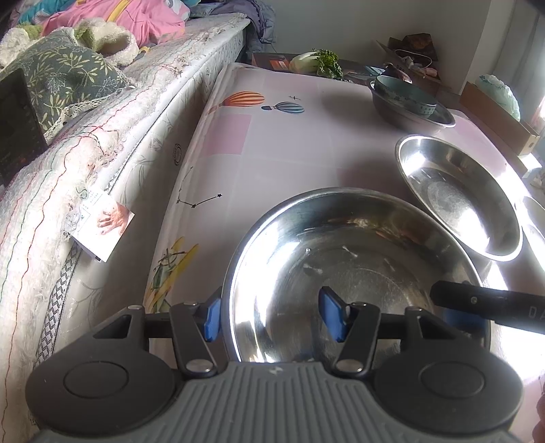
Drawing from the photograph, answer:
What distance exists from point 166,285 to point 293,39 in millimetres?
1926

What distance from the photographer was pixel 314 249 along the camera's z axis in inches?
6.88

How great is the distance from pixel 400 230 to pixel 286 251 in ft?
0.294

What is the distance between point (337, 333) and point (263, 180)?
0.578 feet

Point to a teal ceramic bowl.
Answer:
(405,93)

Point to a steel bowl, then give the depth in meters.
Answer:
[354, 272], 0.172 meters

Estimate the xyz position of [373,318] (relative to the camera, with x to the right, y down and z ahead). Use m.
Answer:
(0.036, 0.031, 0.084)

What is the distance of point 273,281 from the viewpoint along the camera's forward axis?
6.18 inches

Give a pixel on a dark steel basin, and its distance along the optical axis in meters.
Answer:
(408,117), 0.305 meters

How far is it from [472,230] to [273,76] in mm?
424

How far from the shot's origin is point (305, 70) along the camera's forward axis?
507mm

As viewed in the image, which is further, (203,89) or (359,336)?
(203,89)

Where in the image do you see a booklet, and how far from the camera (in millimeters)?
(102,232), 189 millimeters

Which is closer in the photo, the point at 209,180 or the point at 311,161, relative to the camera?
the point at 209,180

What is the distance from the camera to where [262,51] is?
4.628 ft

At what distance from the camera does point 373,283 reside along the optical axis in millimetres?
170

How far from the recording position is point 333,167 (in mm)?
266

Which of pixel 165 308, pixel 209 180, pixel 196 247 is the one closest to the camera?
pixel 165 308

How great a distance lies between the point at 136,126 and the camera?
245mm

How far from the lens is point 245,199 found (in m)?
0.226

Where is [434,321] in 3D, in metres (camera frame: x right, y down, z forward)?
(0.057, 0.032, 0.075)
